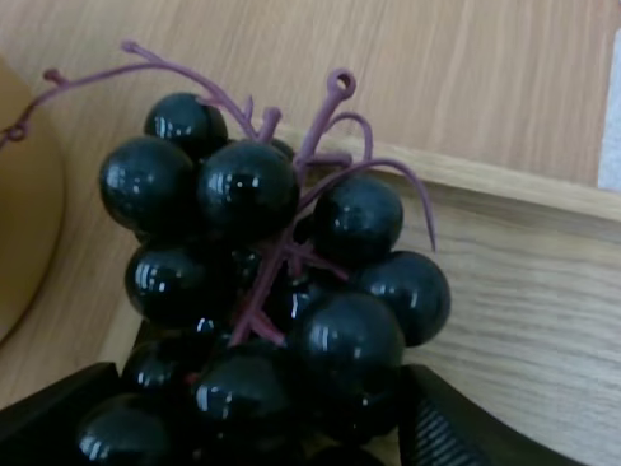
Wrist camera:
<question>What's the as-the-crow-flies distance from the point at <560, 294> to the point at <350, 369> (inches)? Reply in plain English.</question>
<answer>The 3D distance between the point at <560, 294> and the point at <350, 369> comes to 3.1 inches.</answer>
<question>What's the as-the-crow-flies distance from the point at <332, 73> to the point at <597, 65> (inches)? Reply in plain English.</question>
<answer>The 3D distance between the point at <332, 73> and the point at <597, 65> comes to 3.4 inches.</answer>
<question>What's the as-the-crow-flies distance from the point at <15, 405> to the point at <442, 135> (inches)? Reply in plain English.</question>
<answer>The 3D distance between the point at <15, 405> and the point at <442, 135> comes to 5.4 inches.</answer>
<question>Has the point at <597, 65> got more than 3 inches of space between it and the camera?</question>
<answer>yes</answer>
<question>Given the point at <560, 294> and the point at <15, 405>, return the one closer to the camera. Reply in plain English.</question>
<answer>Between the point at <560, 294> and the point at <15, 405>, the lens is nearest to the point at <15, 405>.</answer>
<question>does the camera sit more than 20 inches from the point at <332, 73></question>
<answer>no</answer>
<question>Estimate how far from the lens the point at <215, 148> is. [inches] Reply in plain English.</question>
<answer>The scene depth at the point at <215, 148> is 4.5 inches.</answer>
